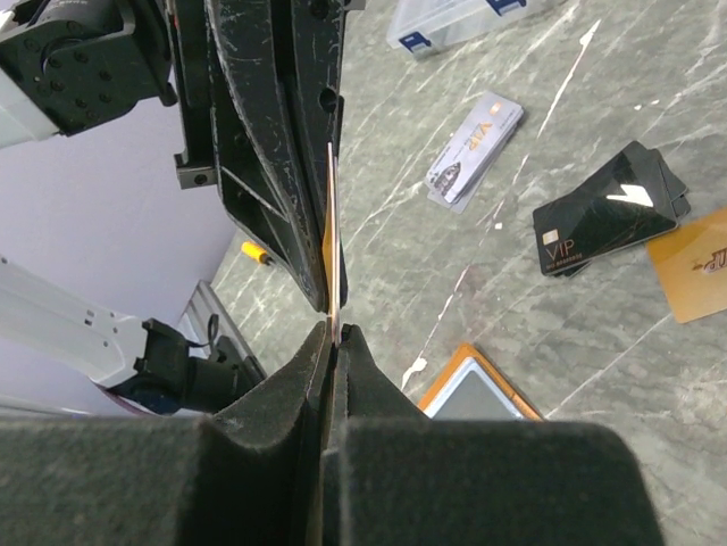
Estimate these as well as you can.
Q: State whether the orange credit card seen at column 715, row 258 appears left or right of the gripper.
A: Right, as far as I can tell.
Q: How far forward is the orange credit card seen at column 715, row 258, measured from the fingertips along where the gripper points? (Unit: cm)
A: That'd be 9.1 centimetres.
